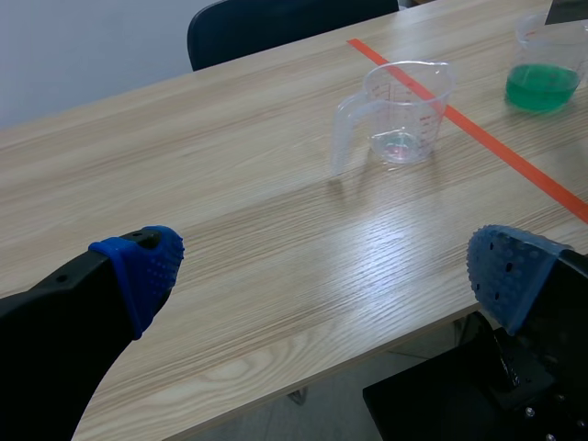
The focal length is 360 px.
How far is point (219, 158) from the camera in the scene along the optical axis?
47.1cm

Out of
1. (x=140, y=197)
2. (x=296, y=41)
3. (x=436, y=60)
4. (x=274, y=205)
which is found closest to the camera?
(x=274, y=205)

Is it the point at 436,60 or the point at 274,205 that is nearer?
the point at 274,205

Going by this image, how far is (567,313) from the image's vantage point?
2.93 inches

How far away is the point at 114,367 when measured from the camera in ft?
0.973

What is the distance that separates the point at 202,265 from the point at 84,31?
647 mm

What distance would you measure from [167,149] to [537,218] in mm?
452

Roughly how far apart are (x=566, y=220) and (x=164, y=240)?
1.227 ft

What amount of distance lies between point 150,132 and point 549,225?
51.9 cm

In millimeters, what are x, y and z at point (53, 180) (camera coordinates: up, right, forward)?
(65, -332, 488)

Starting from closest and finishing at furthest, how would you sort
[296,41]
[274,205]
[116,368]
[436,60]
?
[116,368]
[274,205]
[436,60]
[296,41]

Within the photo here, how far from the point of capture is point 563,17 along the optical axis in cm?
39.4

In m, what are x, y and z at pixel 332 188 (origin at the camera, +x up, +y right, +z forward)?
(0.044, 0.039, 0.406)

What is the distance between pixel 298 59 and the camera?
63.6 centimetres

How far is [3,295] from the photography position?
36.5 cm

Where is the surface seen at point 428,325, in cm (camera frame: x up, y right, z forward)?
(-7.9, 10.5, 28.8)

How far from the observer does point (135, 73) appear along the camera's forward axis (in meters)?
0.827

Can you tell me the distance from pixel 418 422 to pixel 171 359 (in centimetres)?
32.1

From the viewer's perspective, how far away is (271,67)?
62.8 centimetres

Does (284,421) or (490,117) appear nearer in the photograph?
(490,117)

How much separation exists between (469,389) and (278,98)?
0.484 m

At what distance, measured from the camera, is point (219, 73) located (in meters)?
0.641

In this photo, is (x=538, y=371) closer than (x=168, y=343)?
No
